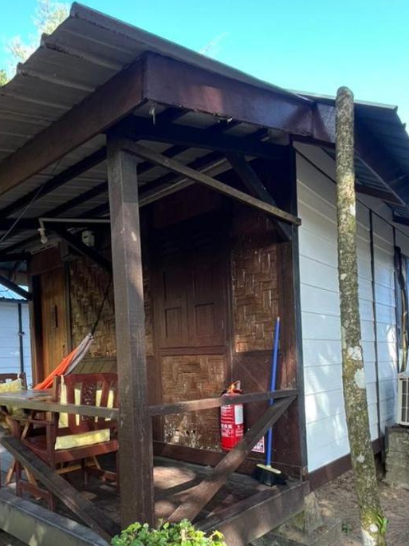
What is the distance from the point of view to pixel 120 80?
2.22 m

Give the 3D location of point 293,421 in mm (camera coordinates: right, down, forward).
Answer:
(710, 1190, 3311)

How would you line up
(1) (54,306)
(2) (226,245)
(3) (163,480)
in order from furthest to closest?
(1) (54,306), (2) (226,245), (3) (163,480)

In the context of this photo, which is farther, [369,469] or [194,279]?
[194,279]

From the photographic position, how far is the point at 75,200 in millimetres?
4433

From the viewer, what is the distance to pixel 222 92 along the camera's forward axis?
8.05 feet

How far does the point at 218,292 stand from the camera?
12.9ft

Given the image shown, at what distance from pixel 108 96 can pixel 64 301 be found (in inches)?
160

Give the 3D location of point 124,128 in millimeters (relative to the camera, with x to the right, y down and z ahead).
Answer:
(-413, -703, 2399)

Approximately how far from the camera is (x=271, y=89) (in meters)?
2.68

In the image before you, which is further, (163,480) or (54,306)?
(54,306)

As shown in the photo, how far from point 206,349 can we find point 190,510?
5.96 ft

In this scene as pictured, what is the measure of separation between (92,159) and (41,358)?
4.14m

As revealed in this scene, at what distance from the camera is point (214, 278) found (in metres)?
4.00

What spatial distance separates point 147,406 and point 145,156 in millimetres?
1303

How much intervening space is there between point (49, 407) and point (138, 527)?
114cm

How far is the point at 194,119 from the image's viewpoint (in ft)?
9.35

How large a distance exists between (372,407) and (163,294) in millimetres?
2622

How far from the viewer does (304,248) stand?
3.67 meters

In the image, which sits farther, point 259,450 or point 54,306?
point 54,306

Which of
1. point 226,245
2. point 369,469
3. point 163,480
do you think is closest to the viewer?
point 369,469

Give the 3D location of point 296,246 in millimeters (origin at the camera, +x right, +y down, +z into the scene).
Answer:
(710, -172, 3546)

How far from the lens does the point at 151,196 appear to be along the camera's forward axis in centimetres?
448
